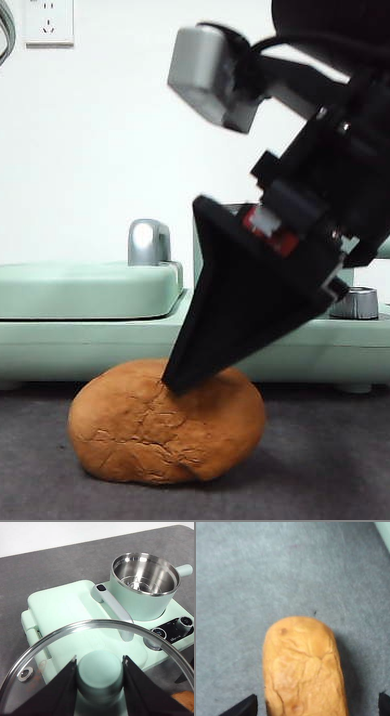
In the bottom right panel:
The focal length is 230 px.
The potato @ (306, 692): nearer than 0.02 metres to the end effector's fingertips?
yes
